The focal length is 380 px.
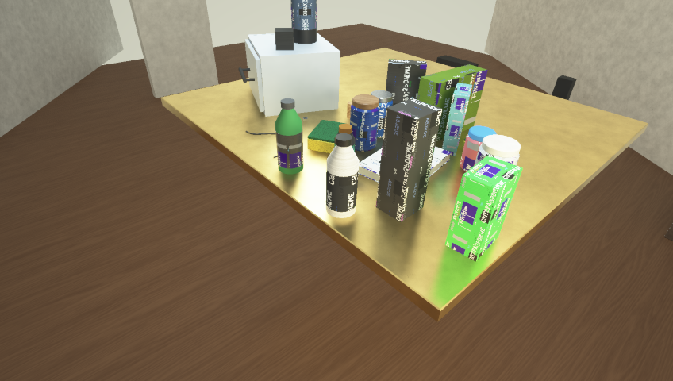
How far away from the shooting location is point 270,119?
1.119 m

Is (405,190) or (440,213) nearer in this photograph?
(405,190)

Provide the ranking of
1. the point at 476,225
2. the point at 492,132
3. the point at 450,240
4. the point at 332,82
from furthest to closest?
the point at 332,82
the point at 492,132
the point at 450,240
the point at 476,225

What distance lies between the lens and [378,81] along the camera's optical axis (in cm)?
142.7

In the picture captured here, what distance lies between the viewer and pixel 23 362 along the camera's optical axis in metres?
1.412

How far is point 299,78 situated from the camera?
1106mm

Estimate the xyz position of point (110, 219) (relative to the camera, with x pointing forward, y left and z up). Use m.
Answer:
(2.101, 1.247, -0.160)

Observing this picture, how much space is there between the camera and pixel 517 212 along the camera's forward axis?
0.778m

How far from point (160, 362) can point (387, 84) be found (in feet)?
4.228

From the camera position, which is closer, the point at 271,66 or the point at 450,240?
the point at 450,240

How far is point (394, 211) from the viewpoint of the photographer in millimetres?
740

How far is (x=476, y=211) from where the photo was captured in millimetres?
615

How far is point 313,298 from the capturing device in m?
1.690

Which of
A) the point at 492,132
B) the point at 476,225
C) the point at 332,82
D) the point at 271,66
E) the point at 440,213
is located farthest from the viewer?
the point at 332,82

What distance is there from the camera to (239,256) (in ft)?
6.207

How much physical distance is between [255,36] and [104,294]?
130.3cm

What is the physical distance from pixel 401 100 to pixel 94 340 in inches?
58.06

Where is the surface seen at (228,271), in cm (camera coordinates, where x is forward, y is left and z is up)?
(180.8, 51.5, -38.7)

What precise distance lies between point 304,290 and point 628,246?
1743 mm

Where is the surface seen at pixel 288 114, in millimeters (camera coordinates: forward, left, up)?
(806, 102, 161)

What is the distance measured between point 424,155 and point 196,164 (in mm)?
2221

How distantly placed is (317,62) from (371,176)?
431mm
